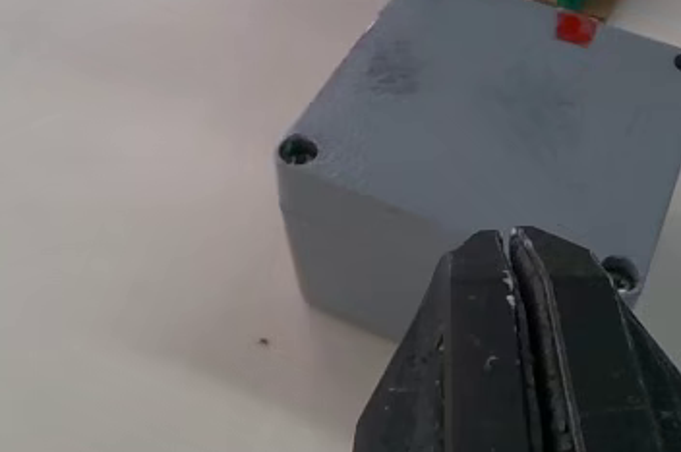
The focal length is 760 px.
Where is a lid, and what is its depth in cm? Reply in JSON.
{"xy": [492, 107], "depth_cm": 14.6}
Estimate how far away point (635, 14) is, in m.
0.240
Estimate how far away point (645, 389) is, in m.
0.064
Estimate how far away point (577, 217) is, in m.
0.131
